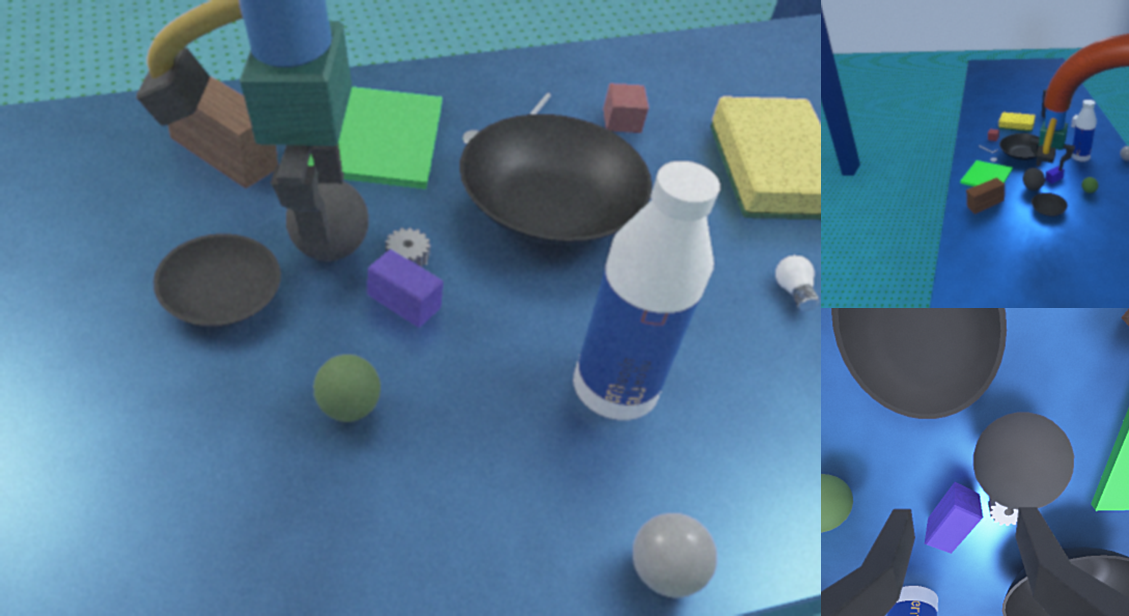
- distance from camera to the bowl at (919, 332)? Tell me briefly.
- 4.6 in or so.
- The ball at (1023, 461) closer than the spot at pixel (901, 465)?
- Yes.
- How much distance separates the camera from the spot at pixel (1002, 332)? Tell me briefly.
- I'd estimate 4.3 in.
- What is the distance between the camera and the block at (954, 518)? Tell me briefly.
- About 6.1 in.
